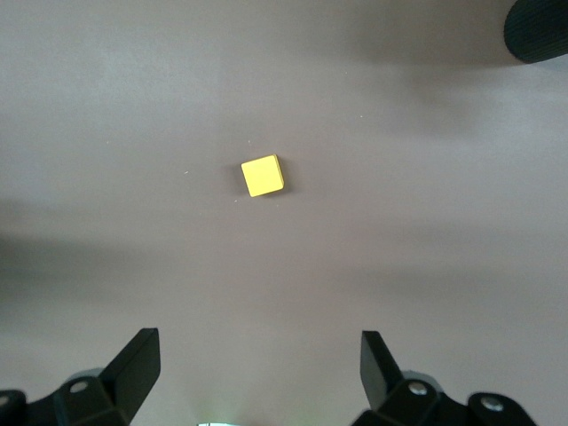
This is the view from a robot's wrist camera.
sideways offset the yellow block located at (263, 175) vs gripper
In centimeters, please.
1.9 cm left
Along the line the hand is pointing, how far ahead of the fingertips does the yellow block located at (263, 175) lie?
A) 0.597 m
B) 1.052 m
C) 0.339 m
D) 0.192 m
C)
